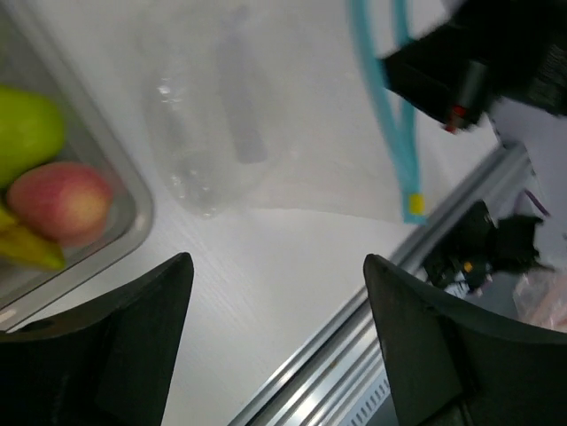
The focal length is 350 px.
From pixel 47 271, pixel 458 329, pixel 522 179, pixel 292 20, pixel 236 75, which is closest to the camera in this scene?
pixel 458 329

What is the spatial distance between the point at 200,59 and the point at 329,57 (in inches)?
7.58

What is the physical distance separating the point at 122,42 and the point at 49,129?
0.142 metres

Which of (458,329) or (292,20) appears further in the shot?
(292,20)

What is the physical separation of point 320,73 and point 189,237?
0.957ft

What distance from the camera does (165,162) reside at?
0.380 meters

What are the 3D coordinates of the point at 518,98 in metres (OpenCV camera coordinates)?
(0.142, -0.071, 0.207)

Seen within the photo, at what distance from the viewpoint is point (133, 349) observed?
88mm

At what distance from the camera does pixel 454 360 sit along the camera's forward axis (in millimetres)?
72

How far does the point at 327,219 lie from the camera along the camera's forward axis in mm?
485

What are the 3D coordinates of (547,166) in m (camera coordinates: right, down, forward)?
(0.572, -0.108, 0.742)

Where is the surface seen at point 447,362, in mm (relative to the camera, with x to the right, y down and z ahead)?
(35, 32, 74)

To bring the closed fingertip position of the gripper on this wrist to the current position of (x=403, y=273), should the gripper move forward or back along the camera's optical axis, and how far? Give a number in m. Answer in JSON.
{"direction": "back", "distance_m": 0.038}

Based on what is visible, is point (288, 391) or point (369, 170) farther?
point (369, 170)

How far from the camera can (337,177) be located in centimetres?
49.5

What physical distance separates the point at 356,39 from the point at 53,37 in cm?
39.6

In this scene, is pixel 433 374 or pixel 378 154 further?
pixel 378 154

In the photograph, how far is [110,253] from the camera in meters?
0.274

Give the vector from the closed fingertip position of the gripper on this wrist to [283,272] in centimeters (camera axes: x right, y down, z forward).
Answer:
(0.1, 5.4, 29.9)

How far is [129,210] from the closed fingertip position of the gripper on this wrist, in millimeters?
193

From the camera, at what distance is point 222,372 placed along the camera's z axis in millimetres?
404

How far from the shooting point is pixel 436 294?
3.73 inches

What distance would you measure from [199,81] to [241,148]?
91 millimetres

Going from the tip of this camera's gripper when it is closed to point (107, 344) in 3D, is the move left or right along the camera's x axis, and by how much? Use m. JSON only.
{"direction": "left", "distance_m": 0.037}

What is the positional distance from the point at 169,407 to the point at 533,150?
84.0 cm

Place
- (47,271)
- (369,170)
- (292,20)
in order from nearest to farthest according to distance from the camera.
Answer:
(47,271) < (292,20) < (369,170)

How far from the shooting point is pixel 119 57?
1.180ft
